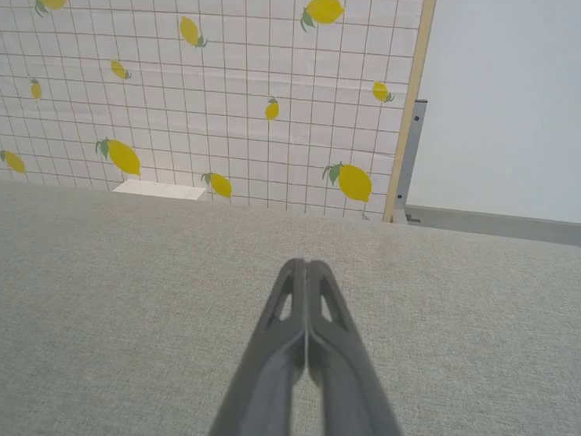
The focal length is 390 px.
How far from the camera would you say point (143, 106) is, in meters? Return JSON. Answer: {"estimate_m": 0.938}
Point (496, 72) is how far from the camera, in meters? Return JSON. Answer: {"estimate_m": 0.941}
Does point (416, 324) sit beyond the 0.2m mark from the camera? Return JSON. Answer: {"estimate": true}
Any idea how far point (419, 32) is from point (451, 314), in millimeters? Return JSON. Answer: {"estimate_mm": 664}
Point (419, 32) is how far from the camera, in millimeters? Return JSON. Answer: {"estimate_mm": 775}
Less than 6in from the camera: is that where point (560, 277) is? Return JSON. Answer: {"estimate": false}
